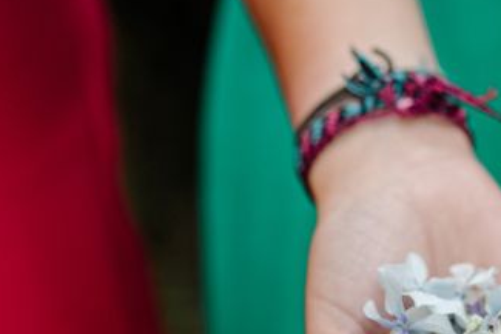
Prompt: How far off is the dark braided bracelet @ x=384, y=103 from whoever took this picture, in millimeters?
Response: 554 mm

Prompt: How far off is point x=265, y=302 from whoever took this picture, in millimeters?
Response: 714 mm

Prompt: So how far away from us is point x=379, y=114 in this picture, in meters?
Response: 0.556 m

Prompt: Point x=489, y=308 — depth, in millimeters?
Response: 520 mm

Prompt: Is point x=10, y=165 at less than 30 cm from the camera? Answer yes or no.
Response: no

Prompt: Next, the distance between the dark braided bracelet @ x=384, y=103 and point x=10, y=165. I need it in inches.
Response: 5.0 in

